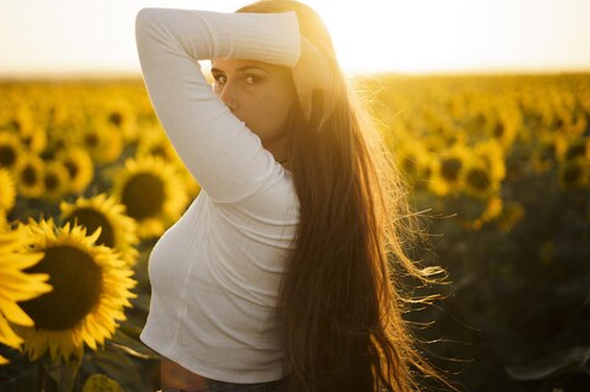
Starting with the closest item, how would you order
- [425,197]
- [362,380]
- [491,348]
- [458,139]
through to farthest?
[362,380] < [491,348] < [425,197] < [458,139]

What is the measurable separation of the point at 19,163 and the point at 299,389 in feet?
19.5

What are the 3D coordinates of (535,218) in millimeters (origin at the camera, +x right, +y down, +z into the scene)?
(2975, 282, 9049)

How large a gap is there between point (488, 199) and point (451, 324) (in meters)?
3.03

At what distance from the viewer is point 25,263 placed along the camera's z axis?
57.5 inches

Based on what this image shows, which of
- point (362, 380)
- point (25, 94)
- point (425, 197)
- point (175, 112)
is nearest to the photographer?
point (175, 112)

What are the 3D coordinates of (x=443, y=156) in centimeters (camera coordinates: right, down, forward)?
(172, -46, 844)

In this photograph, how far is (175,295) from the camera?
1959mm

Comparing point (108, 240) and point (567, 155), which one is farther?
point (567, 155)

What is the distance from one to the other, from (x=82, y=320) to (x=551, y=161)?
10.5 m

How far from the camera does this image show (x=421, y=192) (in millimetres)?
9354

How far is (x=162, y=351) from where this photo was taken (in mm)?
1959

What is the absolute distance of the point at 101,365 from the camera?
8.51 ft

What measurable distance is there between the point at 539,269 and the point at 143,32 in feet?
20.3

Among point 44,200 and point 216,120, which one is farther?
point 44,200

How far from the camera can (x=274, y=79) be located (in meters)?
2.07

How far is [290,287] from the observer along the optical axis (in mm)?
1924

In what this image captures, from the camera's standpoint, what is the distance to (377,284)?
2111 mm

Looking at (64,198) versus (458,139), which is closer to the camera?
(64,198)

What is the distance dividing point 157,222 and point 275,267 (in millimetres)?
4043

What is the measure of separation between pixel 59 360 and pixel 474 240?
18.1ft

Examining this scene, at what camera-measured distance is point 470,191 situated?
27.0 feet

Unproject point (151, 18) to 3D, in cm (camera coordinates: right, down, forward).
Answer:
(-35, -44, 177)
